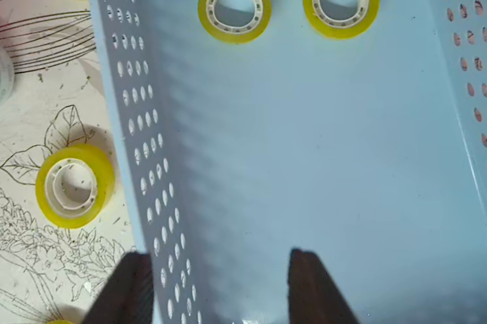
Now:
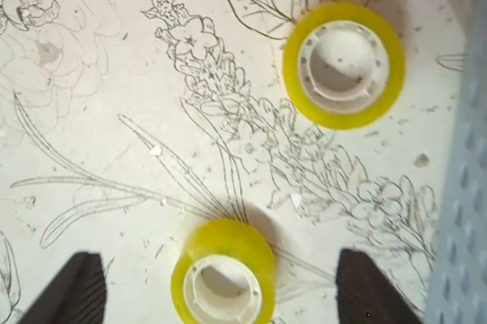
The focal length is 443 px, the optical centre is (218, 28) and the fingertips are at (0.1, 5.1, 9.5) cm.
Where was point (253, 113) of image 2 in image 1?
[43, 238]
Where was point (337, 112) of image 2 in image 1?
[79, 215]
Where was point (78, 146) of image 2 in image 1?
out of view
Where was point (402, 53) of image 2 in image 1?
[110, 163]
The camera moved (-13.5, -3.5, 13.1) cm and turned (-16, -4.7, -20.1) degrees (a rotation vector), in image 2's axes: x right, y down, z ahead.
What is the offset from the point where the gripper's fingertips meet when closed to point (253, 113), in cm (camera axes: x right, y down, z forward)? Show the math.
In image 1: (43, 238)
Lens distortion: small
Corrected for the turn = (43, 238) rotated by (16, 4.7, 20.1) degrees = (59, 41)
Shift in x = 59 - 253 = -194 px
Pixels from centre = 59 - 218 = -159 px
Depth = (focal length * move right - pixels from centre * move ahead) / shift = (443 * (-13.5) - (-159) * 13.1) / (-194) = (-5980.5 - (-2082.9)) / (-194) = -3897.6 / (-194) = 20.1 cm
Right of the camera ≈ 1.6 cm
Down from the camera ≈ 3.6 cm
From the fingertips = (right, down, depth) - fingertips = (1.6, 3.6, 20.1) - (0.1, 5.1, 9.5) = (1.5, -1.5, 10.6) cm
Between the fingers? no
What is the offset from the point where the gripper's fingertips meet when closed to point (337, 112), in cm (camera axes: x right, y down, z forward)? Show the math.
In image 1: (79, 215)
Lens distortion: small
Corrected for the turn = (79, 215) rotated by (16, 4.7, 20.1) degrees = (94, 34)
Shift in x = 94 - 337 = -243 px
Pixels from centre = 94 - 218 = -124 px
Depth = (focal length * move right - pixels from centre * move ahead) / shift = (443 * (-13.5) - (-124) * 13.1) / (-243) = (-5980.5 - (-1624.4)) / (-243) = -4356.1 / (-243) = 17.9 cm
Right of the camera ≈ 4.8 cm
Down from the camera ≈ 3.2 cm
From the fingertips = (right, down, depth) - fingertips = (4.8, 3.2, 17.9) - (0.1, 5.1, 9.5) = (4.7, -1.9, 8.4) cm
Between the fingers? no
